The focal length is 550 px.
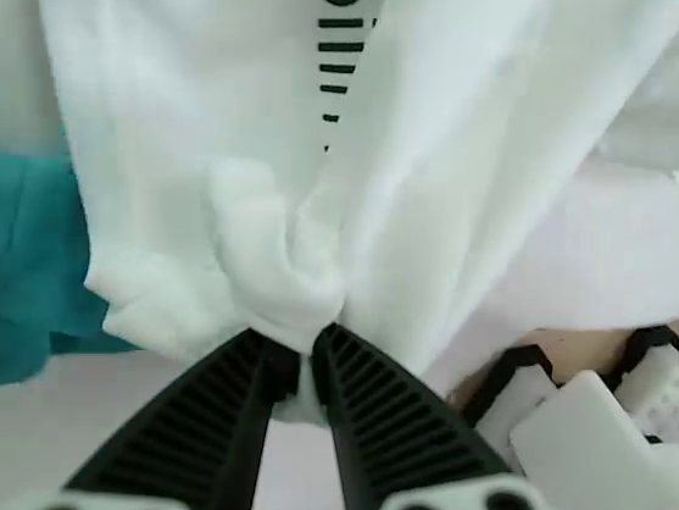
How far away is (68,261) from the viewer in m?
0.17

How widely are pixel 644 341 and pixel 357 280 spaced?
0.14m

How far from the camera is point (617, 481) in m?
0.17

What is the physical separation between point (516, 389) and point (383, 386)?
0.13m

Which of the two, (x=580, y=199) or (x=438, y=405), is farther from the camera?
(x=580, y=199)

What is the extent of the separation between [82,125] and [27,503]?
0.337 ft

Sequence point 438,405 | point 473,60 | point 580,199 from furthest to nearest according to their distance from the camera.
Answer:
point 580,199
point 473,60
point 438,405

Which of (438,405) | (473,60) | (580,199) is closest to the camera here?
(438,405)

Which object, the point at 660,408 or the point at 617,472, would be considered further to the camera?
the point at 660,408

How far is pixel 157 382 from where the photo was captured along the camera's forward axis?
0.681ft

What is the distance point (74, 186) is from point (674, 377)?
22.3cm

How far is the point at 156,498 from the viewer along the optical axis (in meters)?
0.08

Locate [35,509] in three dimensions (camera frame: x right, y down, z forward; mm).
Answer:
(-41, 34, 74)

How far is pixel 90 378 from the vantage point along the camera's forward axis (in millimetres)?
203

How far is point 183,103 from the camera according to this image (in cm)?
15.4

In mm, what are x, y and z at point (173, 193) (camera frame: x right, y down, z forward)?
(-48, -18, 158)

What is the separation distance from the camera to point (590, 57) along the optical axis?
146 millimetres

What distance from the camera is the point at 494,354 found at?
0.722ft

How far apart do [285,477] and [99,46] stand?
183mm

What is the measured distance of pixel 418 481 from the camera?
0.09m

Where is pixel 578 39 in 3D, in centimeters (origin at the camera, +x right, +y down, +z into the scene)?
(6.2, -5.6, 14.5)

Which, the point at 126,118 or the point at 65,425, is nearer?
the point at 126,118
